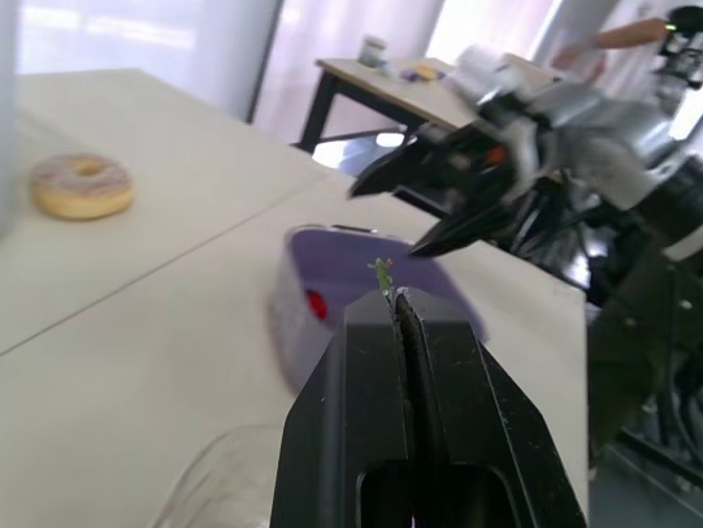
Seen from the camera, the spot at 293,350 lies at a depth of 347 mm.
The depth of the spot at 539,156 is 348 mm.
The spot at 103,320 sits 367 mm from the camera.
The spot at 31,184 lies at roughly 444 mm from the camera.
